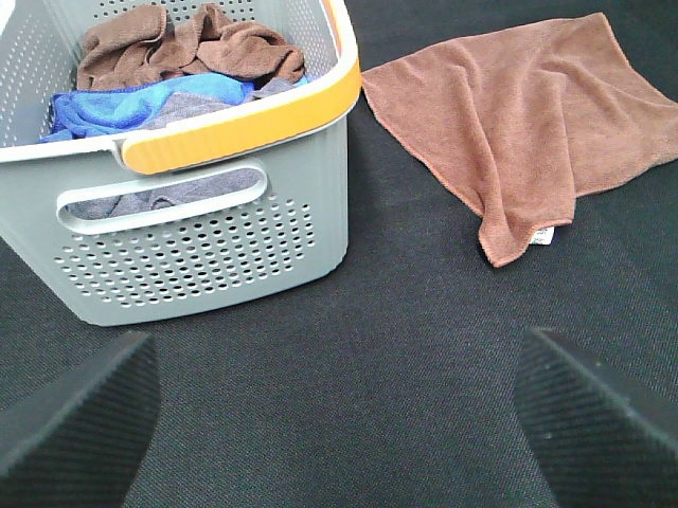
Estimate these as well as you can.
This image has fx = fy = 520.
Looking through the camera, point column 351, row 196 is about 49.9 cm away.
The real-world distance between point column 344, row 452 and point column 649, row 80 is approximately 52.1 cm.
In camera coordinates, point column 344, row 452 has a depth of 34.8 cm.
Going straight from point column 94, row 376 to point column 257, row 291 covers 32.1 cm.
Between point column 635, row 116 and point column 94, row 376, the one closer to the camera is point column 94, row 376.
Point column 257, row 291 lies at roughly 41.3 cm from the camera.
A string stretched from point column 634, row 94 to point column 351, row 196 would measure 33.3 cm.
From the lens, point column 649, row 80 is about 58.6 cm away.
